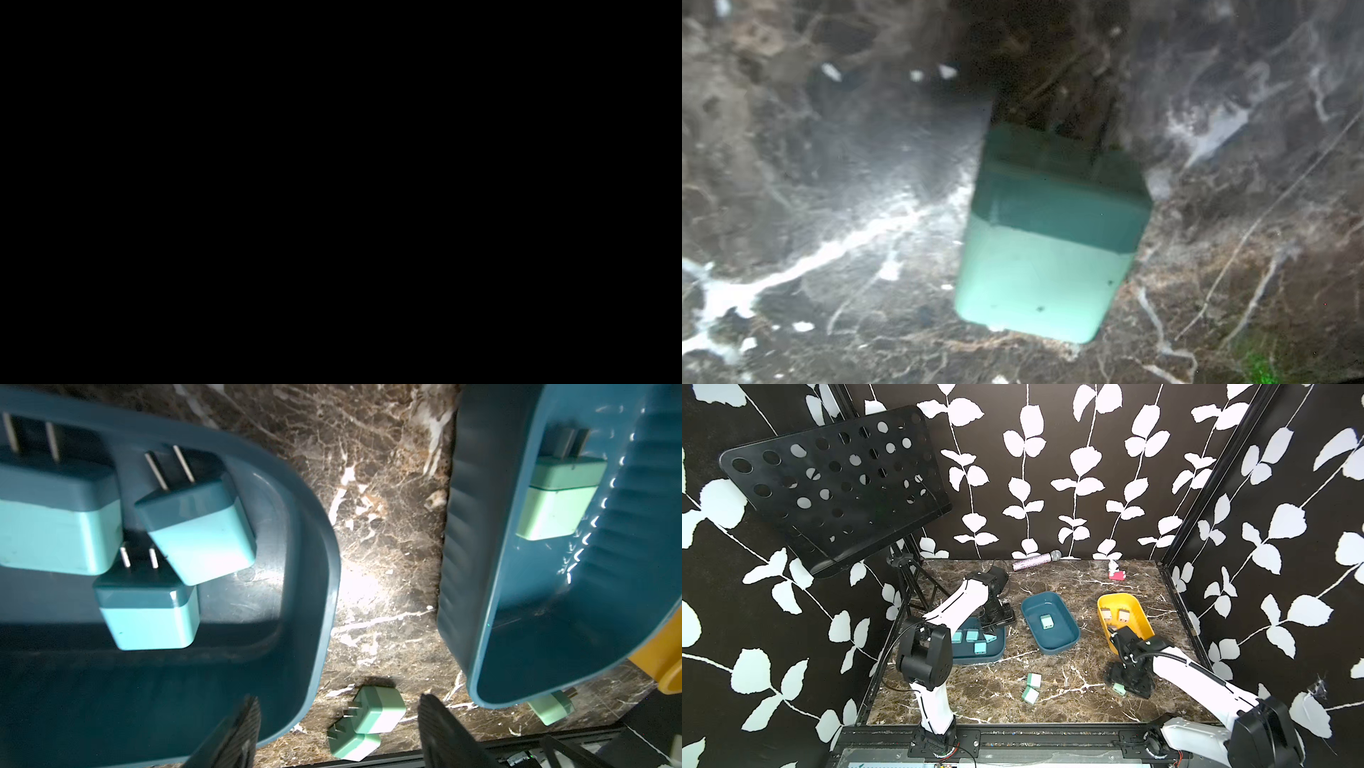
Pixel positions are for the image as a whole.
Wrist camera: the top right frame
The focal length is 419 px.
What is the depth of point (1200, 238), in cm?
12.8
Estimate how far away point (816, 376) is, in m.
0.157
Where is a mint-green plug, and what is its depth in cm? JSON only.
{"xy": [1048, 241], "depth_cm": 9.8}
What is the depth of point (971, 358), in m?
0.152
